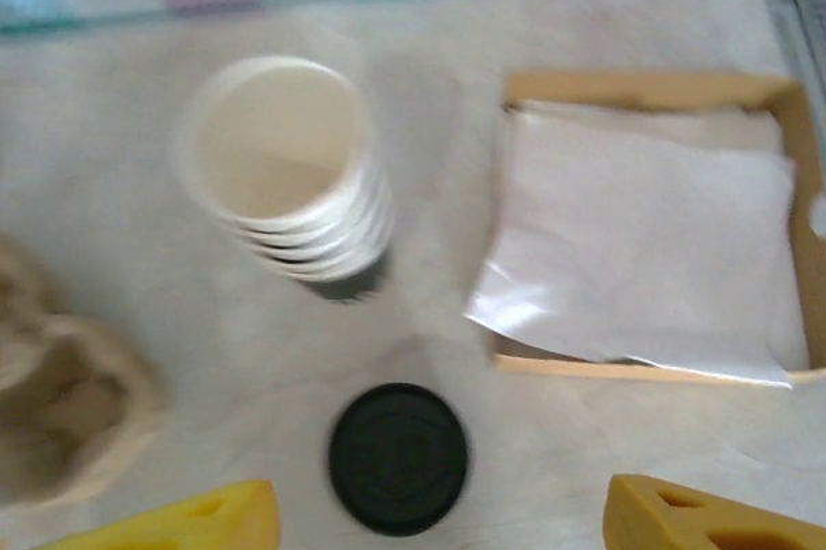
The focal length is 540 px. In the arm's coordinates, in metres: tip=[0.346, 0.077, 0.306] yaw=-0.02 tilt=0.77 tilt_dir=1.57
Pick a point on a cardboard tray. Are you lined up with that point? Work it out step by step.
Cardboard tray: at (807, 181)
Going straight down, the gripper lands at: (447, 488)
Gap right in the picture ≈ 0.254 m
Gap up in the picture ≈ 0.199 m
Picture right, in the arm's axes = (cos(yaw), sin(yaw)) = (cos(-0.02), sin(-0.02)) = (1.000, -0.020)
Picture up, in the arm's axes = (-sin(yaw), cos(yaw)) = (0.020, 1.000)
Move = gap right × picture right + gap up × picture up = 0.254 × (1.000, -0.020) + 0.199 × (0.020, 1.000) = (0.258, 0.194) m
Goal = tip + move = (0.346, 0.077) + (0.258, 0.194) = (0.604, 0.271) m
Distance to move = √(0.258² + 0.194²) = 0.323 m
Lined up (within 0.02 m)? 0.323 ≥ 0.02, so no
